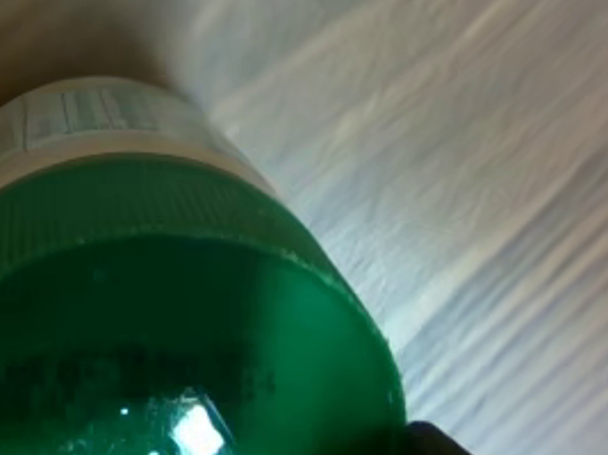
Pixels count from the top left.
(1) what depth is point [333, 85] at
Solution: Roughly 0.172 metres from the viewpoint.
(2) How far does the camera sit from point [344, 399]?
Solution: 0.095 metres, roughly.
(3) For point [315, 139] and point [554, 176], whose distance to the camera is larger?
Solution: Point [554, 176], by depth.
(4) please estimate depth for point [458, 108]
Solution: It's 0.187 metres away.
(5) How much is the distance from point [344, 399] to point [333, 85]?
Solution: I'd say 0.095 metres.
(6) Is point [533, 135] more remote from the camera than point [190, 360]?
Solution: Yes
